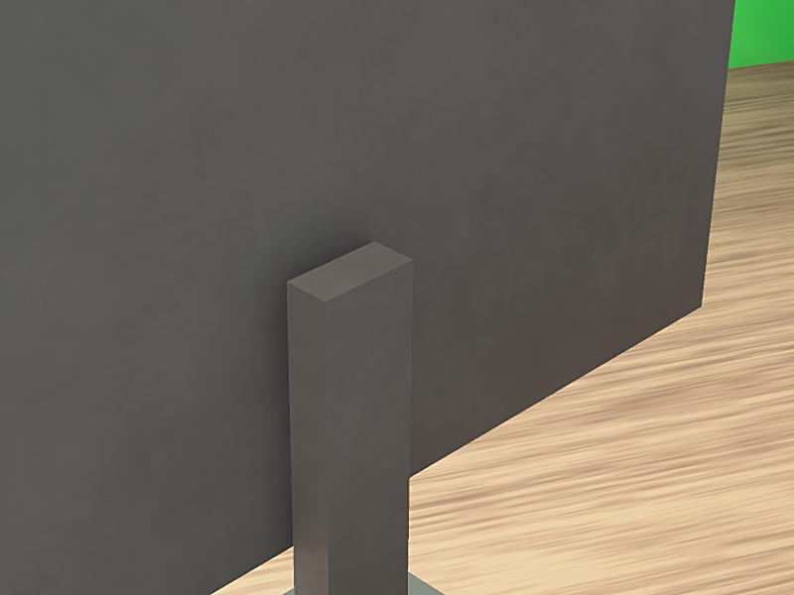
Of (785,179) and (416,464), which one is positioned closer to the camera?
(416,464)

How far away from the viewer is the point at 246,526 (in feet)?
2.722

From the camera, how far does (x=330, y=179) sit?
784mm

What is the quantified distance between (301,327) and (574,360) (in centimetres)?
24.3

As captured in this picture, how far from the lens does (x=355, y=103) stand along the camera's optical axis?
2.550 feet

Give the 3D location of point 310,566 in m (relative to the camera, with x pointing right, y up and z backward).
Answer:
(-0.042, -0.130, -0.854)

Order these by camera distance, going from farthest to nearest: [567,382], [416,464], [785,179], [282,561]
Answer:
[785,179] > [282,561] > [567,382] > [416,464]

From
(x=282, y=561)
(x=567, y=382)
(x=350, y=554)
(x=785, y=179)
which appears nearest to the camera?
(x=350, y=554)

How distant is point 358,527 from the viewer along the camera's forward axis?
84.9 cm

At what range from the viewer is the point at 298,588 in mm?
869

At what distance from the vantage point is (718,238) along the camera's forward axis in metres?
1.422

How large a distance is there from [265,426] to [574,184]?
8.75 inches

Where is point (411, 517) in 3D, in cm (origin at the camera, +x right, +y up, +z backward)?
(0.9, -13.7, -109.8)

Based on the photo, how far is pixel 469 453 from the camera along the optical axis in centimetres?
115.8

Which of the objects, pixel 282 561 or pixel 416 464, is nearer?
pixel 416 464

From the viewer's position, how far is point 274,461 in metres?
0.827

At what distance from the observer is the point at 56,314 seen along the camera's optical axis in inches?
27.40

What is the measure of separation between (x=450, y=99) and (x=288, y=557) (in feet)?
1.168

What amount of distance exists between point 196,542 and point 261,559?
0.163 feet

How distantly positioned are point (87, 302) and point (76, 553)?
0.118m

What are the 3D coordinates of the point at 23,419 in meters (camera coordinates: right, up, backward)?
(-0.149, -0.049, -0.704)

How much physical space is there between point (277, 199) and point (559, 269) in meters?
0.227
